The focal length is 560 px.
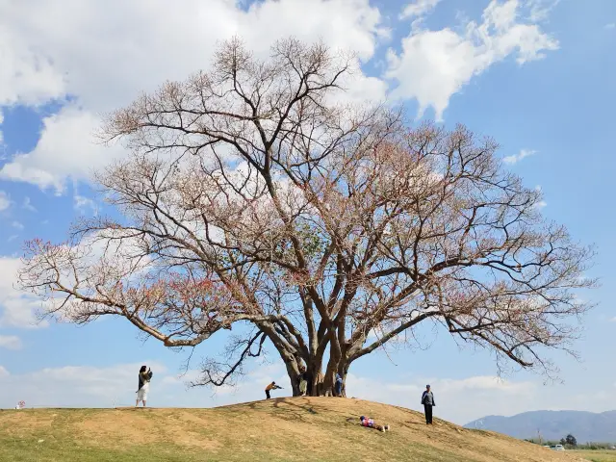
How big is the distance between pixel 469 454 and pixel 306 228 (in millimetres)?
10253

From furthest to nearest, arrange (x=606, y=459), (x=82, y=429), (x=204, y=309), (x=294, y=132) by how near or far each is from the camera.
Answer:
(x=606, y=459)
(x=294, y=132)
(x=204, y=309)
(x=82, y=429)

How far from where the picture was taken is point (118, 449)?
14211 mm

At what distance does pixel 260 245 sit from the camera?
2192 cm

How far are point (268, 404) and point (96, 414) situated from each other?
6.48 metres

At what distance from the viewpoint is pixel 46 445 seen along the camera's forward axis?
1413 centimetres

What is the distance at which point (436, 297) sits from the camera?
21453 mm

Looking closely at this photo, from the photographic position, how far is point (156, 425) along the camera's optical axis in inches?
647

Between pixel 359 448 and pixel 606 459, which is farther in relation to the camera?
pixel 606 459

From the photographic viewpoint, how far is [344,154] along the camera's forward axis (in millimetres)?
25219

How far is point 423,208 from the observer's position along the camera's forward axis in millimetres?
20844

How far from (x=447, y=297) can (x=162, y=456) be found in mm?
12151

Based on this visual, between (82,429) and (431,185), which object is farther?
(431,185)

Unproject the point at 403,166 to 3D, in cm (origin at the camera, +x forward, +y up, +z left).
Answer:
(2123, 245, -362)

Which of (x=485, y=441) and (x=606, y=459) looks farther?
(x=606, y=459)

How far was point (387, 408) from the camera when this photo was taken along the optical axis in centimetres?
2286

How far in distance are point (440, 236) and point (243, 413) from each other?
33.2 ft

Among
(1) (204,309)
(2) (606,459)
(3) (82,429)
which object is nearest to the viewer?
(3) (82,429)

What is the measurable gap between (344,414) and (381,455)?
360cm

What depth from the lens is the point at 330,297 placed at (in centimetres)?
2302

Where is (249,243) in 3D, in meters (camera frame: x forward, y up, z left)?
(21.62, -0.50, 2.24)

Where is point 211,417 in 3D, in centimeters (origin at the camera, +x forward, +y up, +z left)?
(1800, -596, 310)

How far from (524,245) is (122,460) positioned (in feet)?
55.3
